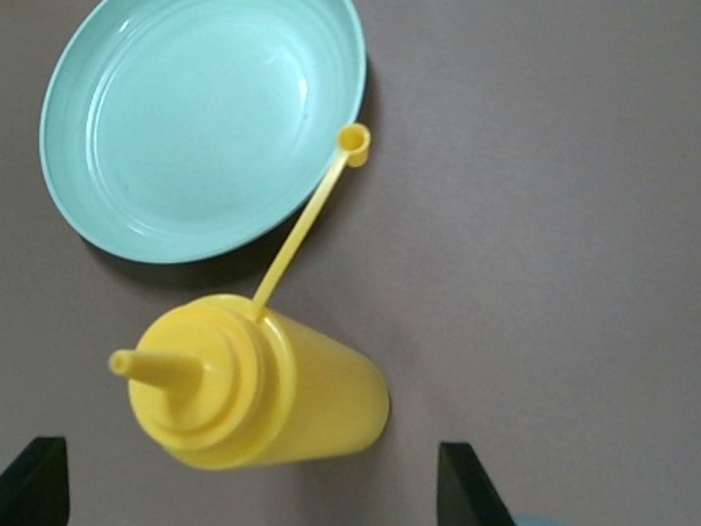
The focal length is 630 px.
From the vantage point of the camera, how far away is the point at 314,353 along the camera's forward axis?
19.8cm

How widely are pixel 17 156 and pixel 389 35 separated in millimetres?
251

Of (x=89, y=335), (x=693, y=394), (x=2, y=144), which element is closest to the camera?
(x=693, y=394)

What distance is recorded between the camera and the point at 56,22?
41.6 centimetres

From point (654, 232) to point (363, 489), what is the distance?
6.76 inches

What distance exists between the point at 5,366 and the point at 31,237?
3.08 inches

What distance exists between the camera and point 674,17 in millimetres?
311

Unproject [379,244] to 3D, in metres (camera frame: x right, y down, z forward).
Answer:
(0.014, -0.010, 0.317)

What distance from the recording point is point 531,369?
11.26 inches

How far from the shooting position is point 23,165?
39.0 cm

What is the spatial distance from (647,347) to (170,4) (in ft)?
1.058

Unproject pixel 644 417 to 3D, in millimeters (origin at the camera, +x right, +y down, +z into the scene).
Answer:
(119, 63, 271)

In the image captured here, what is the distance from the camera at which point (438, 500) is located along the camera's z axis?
0.496 ft

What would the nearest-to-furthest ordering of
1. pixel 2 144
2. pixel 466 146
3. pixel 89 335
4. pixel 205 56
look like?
1. pixel 466 146
2. pixel 89 335
3. pixel 205 56
4. pixel 2 144

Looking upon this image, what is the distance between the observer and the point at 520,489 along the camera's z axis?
27.5cm

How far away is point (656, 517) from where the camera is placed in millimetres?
262

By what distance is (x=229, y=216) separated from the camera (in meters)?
0.333

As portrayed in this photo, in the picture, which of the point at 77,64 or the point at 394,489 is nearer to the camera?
the point at 394,489

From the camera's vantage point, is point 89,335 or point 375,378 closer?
point 375,378

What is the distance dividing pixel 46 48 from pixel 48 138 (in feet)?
0.322

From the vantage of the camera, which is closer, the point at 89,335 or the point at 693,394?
the point at 693,394

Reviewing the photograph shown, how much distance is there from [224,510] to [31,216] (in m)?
0.215

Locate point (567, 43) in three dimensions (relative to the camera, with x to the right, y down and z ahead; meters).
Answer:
(0.109, -0.111, 0.320)
